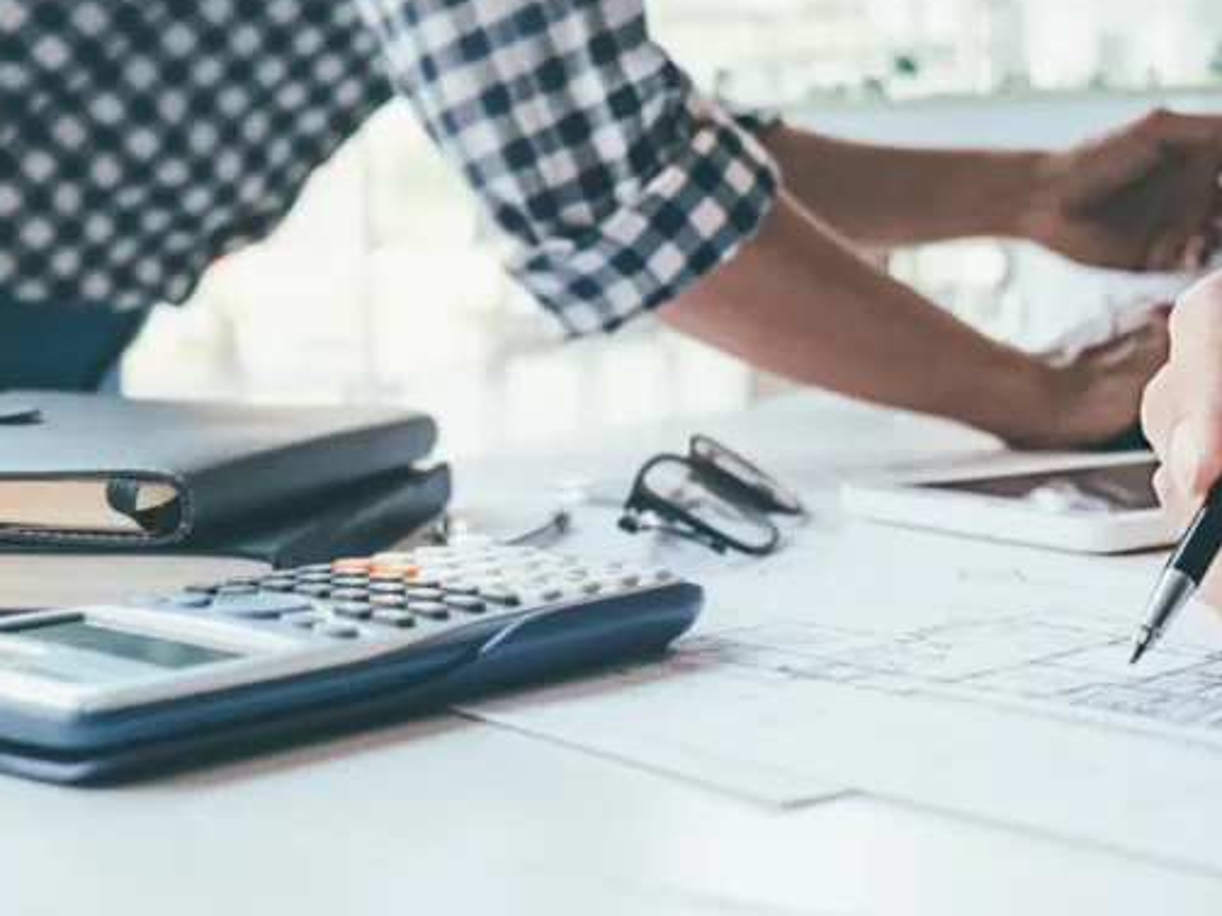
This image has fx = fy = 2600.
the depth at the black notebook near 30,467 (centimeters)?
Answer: 66 centimeters
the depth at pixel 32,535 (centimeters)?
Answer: 67 centimeters
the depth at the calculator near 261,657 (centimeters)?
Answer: 54 centimeters
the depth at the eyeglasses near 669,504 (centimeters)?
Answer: 82 centimeters
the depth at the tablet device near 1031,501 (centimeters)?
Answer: 81 centimeters
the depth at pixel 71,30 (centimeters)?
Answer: 104 centimeters
